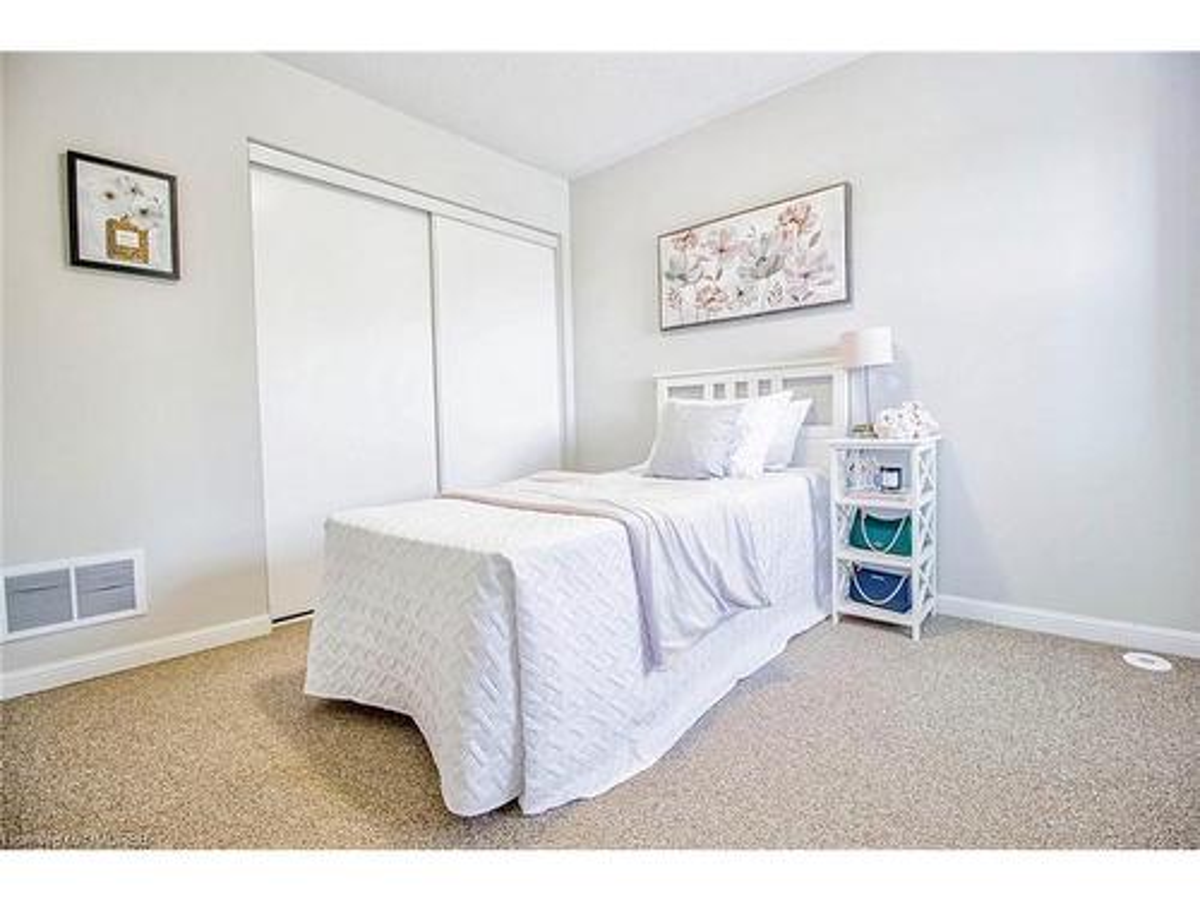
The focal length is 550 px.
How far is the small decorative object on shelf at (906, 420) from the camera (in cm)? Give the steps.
Edge pixels: (873, 423), (938, 423)
Physical span ≈ 26.5 cm
Span in pixels = 938 - 873 = 65 px
Distance from the camera = focal length · physical span / span in pixels = 550 · 26.5 / 65 = 224.2 cm
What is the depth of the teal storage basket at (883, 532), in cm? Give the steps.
Edge pixels: (849, 529), (912, 537)
Physical span ≈ 26.2 cm
Span in pixels = √((912 - 849)² + (537 - 529)²) = 64 px
Distance from the camera = focal length · physical span / span in pixels = 550 · 26.2 / 64 = 225.2 cm
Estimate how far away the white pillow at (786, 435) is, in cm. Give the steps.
Edge pixels: (800, 398), (775, 471)
Physical span ≈ 36.4 cm
Span in pixels = √((800 - 775)² + (471 - 398)²) = 77 px
Distance from the camera = focal length · physical span / span in pixels = 550 · 36.4 / 77 = 260.0 cm
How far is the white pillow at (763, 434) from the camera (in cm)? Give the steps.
Edge pixels: (770, 394), (738, 478)
Physical span ≈ 38.7 cm
Span in pixels = √((770 - 738)² + (478 - 394)²) = 90 px
Distance from the camera = focal length · physical span / span in pixels = 550 · 38.7 / 90 = 236.5 cm
